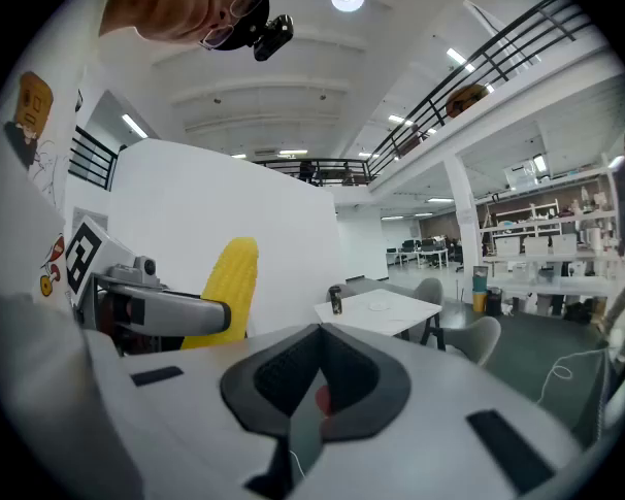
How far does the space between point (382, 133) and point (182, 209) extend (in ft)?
24.09

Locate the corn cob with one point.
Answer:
[223,289]

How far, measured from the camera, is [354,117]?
160.52 inches

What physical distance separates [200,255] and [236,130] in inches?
231.55

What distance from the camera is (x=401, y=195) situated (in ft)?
13.91

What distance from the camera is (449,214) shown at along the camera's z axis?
16.972ft

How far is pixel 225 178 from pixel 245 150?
19.419 feet

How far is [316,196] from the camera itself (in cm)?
218.7

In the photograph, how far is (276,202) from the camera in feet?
6.49

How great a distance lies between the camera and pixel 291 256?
6.425ft

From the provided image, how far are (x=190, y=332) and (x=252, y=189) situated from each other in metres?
2.11

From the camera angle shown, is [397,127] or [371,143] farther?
[371,143]

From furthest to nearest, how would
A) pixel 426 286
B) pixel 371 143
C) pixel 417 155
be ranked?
pixel 371 143, pixel 417 155, pixel 426 286

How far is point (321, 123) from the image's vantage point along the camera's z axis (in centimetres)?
499.7

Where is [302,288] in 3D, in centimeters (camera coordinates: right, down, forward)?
(-12.6, 48.8, 195.7)

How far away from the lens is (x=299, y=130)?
5398 mm

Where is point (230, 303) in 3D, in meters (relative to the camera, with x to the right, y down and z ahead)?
(-0.068, 0.044, 0.118)

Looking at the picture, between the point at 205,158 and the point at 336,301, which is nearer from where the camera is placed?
the point at 336,301
